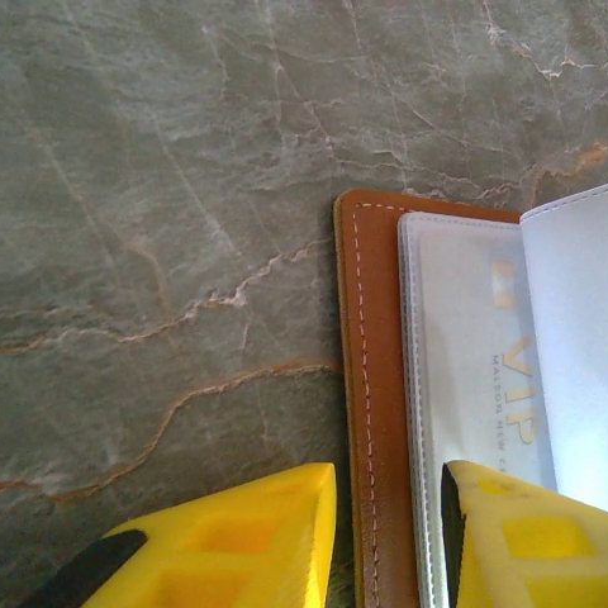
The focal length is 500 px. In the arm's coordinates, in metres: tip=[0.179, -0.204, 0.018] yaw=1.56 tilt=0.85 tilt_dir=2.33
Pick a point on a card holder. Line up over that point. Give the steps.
Card holder: at (369, 317)
Where the gripper would land: (366, 484)
Offset right in the picture ≈ 0.002 m
Offset up in the picture ≈ 0.032 m
Picture right, in the arm's axes = (cos(yaw), sin(yaw)) = (cos(1.56), sin(1.56)) = (0.011, 1.000)
Picture up, in the arm's axes = (-sin(yaw), cos(yaw)) = (-1.000, 0.011)
Move = offset right × picture right + offset up × picture up = 0.002 × (0.011, 1.000) + 0.032 × (-1.000, 0.011) = (-0.032, 0.002) m
New position = tip + move = (0.179, -0.204) + (-0.032, 0.002) = (0.147, -0.202) m
Length of the move = √((-0.032)² + 0.002²) = 0.032 m
Lined up already (within 0.02 m)? 0.032 ≥ 0.02, so no
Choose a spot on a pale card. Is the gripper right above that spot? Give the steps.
Pale card: at (476, 355)
Where the gripper would land: (366, 484)
Offset right in the picture ≈ 0.027 m
Offset up in the picture ≈ 0.024 m
Picture right, in the arm's axes = (cos(yaw), sin(yaw)) = (cos(1.56), sin(1.56)) = (0.011, 1.000)
Picture up, in the arm's axes = (-sin(yaw), cos(yaw)) = (-1.000, 0.011)
Move = offset right × picture right + offset up × picture up = 0.027 × (0.011, 1.000) + 0.024 × (-1.000, 0.011) = (-0.024, 0.027) m
New position = tip + move = (0.179, -0.204) + (-0.024, 0.027) = (0.155, -0.177) m
Length of the move = √((-0.024)² + 0.027²) = 0.036 m
Lined up (within 0.02 m)? 0.036 ≥ 0.02, so no
